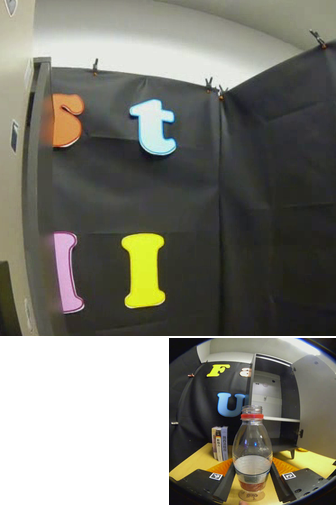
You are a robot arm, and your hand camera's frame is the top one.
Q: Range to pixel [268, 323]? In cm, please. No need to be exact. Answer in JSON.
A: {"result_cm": 75}
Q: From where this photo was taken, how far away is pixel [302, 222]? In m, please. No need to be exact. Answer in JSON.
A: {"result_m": 0.74}
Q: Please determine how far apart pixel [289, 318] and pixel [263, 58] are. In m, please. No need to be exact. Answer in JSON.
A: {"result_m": 1.45}
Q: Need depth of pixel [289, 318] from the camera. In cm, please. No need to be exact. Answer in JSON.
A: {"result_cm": 68}
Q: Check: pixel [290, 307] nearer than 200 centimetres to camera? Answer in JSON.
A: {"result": true}
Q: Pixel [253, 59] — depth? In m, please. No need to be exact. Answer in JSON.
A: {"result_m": 1.44}
